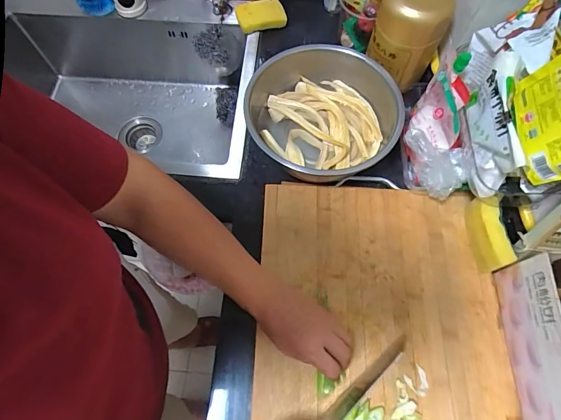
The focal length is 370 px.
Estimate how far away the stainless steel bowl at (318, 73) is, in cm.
61.6
